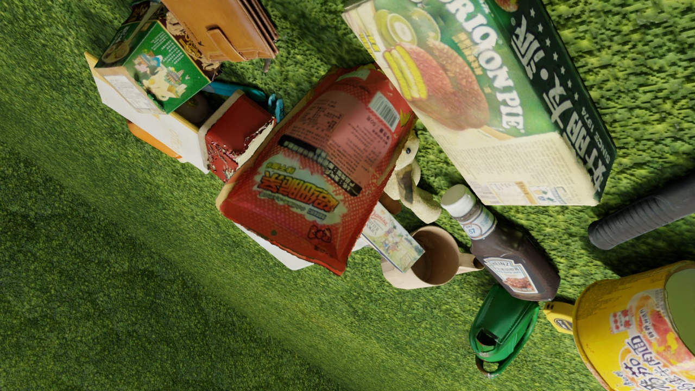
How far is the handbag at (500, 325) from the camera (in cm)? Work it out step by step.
Edge pixels: (526, 300), (487, 377)
Real size ~ 13.1 cm
Apparent size = sqrt((526 - 487)**2 + (377 - 300)**2) = 86 px
Focal length ~ 500 px
Depth = focal length * real size / apparent size = 500 * 13.1 / 86 = 76.2 cm
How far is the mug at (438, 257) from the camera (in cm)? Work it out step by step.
Edge pixels: (392, 285), (472, 254)
Real size ~ 12.8 cm
Apparent size = sqrt((472 - 392)**2 + (285 - 254)**2) = 86 px
Depth = focal length * real size / apparent size = 500 * 12.8 / 86 = 74.4 cm
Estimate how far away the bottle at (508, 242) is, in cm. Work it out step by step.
Edge pixels: (448, 190), (551, 300)
Real size ~ 18.8 cm
Apparent size = sqrt((551 - 448)**2 + (300 - 190)**2) = 151 px
Depth = focal length * real size / apparent size = 500 * 18.8 / 151 = 62.3 cm
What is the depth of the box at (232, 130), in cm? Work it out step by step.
Edge pixels: (259, 104), (207, 168)
Real size ~ 11.7 cm
Apparent size = sqrt((259 - 207)**2 + (168 - 104)**2) = 82 px
Depth = focal length * real size / apparent size = 500 * 11.7 / 82 = 71.3 cm
